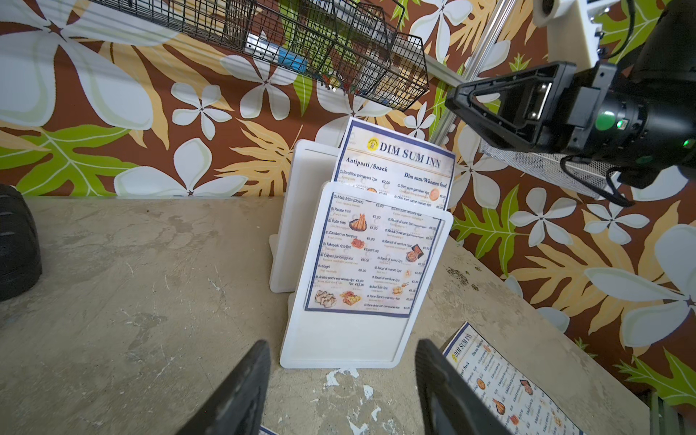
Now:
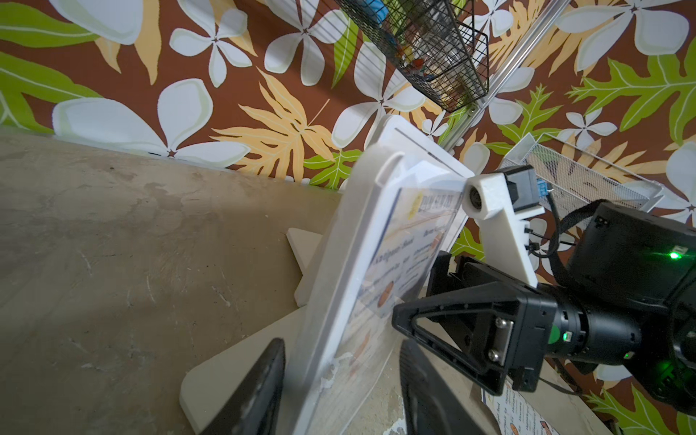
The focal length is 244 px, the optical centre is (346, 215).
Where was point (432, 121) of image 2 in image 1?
[414, 116]
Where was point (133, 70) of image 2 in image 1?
[154, 144]
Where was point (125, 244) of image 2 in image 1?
[153, 257]
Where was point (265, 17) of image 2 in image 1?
[232, 83]
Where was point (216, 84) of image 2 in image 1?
[210, 138]
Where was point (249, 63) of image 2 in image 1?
[229, 117]
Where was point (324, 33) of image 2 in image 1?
[282, 78]
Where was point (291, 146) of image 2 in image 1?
[281, 169]
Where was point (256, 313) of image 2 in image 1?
[238, 294]
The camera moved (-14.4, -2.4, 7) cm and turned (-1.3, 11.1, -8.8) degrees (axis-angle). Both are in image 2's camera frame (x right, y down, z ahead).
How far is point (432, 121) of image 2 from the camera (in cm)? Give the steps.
Match in image 1: (414, 116)
Lens distortion: small
With the camera's turn undone = (414, 116) rotated by (1.3, -11.1, 8.8) degrees = (380, 121)
Parallax in x = 380 - 432 = -52 px
Pixels from centre = 380 - 346 = 34 px
Depth = (focal length * move right - pixels from centre * move ahead) / parallax = (244 * (-14.4) - 34 * 7) / (-52) = (-3513.6 - 238) / (-52) = -3751.6 / (-52) = 72.1 cm
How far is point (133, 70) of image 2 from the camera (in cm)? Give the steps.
Match in image 1: (154, 144)
Lens distortion: small, but non-square pixels can throw off triangulation
Depth: about 29.0 cm
